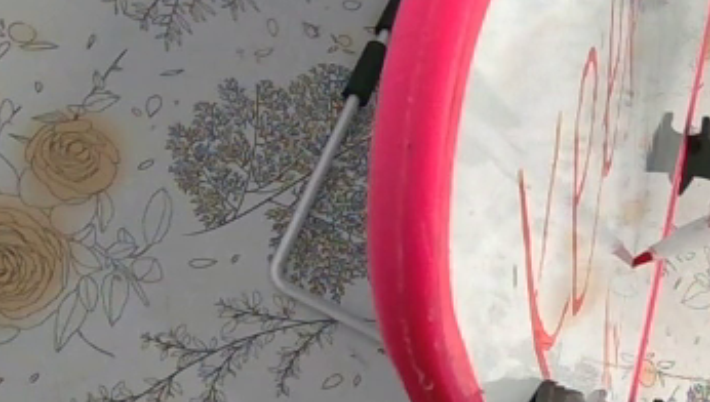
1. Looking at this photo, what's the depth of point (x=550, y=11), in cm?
12.6 cm
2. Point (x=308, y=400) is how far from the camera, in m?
0.304 m
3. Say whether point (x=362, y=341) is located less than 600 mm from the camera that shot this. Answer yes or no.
yes
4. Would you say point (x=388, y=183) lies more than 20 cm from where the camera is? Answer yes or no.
no
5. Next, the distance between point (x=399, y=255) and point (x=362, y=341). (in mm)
243 mm
